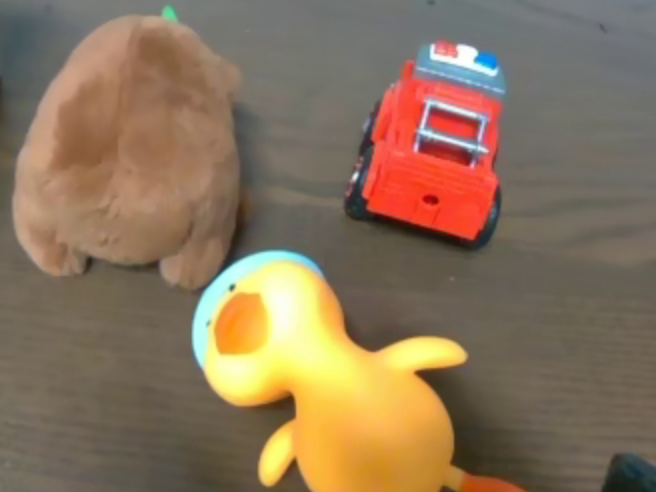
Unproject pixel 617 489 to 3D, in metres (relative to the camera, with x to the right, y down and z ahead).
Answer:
(0.040, 0.034, 0.092)

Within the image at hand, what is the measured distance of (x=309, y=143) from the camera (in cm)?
34.3

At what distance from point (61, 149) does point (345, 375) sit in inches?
4.74

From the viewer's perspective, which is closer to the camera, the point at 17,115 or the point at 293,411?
the point at 293,411

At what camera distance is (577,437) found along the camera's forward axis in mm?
255

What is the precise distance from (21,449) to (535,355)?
20.3cm

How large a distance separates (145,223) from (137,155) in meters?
0.025

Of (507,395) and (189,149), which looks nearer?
(189,149)

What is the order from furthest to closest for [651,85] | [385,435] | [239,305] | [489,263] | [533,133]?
1. [651,85]
2. [533,133]
3. [489,263]
4. [239,305]
5. [385,435]

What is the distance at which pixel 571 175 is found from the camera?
37.0 centimetres

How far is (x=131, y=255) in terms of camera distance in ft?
0.794

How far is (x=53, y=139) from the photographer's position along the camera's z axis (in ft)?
0.698

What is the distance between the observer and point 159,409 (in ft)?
0.743

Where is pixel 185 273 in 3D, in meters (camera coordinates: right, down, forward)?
(-0.058, 0.011, 0.257)

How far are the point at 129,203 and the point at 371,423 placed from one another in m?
0.113

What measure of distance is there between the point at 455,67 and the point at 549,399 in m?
0.144

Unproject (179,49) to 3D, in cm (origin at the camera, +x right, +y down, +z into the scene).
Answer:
(-5.5, -7.2, 23.5)

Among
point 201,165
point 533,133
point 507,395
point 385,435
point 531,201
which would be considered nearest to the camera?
point 385,435

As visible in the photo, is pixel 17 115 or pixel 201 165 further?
pixel 17 115

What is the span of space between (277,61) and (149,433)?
0.247m

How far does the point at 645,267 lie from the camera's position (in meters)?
0.330

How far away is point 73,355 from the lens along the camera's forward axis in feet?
0.765

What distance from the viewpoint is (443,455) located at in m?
0.190
